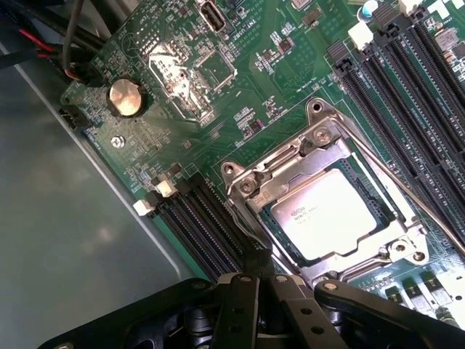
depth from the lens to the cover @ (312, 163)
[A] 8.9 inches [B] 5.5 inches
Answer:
B
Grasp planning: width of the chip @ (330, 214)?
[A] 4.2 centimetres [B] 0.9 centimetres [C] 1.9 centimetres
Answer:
A
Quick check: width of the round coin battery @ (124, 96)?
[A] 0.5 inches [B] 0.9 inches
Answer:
B
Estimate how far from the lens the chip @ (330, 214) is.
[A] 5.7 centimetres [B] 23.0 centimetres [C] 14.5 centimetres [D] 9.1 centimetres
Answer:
C
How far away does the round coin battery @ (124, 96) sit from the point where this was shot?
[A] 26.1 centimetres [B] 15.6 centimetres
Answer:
B
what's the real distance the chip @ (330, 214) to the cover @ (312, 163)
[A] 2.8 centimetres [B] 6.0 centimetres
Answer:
A
